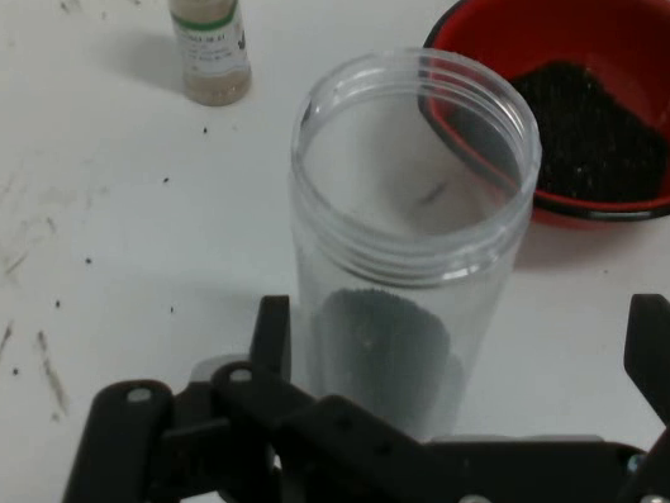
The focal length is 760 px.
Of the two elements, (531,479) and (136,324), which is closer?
(531,479)

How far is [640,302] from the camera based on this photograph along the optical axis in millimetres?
178

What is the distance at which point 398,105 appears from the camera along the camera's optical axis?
0.20m

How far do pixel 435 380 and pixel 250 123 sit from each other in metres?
0.22

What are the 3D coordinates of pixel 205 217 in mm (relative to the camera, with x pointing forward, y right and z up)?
(388, -66, 17)

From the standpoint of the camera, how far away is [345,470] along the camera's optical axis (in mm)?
107

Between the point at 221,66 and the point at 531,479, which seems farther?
the point at 221,66

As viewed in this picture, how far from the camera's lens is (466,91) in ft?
0.63

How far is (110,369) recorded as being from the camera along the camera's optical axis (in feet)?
1.14

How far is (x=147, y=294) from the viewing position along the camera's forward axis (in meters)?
0.37

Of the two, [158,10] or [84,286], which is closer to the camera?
[84,286]

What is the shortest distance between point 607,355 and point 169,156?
240mm

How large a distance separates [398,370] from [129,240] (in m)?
0.20

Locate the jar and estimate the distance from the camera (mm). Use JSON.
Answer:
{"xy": [409, 246], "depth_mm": 173}

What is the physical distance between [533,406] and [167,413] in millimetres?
239

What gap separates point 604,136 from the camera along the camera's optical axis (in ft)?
1.28

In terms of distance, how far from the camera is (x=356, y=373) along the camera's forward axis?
236 millimetres

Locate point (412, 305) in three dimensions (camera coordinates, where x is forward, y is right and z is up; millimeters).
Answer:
(195, 20, -14)
